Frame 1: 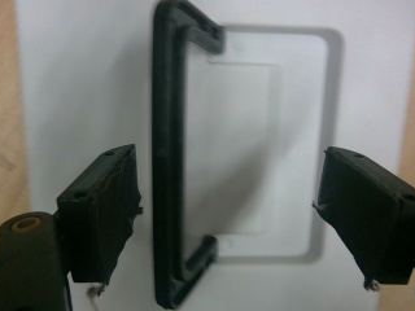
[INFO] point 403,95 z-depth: 5.1 in
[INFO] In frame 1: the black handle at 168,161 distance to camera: 3.4 in
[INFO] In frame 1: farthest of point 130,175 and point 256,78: point 256,78
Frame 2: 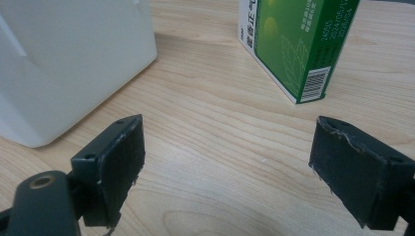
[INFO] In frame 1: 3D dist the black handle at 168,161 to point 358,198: 2.2 in
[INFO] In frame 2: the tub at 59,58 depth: 5.7 in
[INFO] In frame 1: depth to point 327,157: 3.8 in
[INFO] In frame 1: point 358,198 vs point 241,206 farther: point 241,206
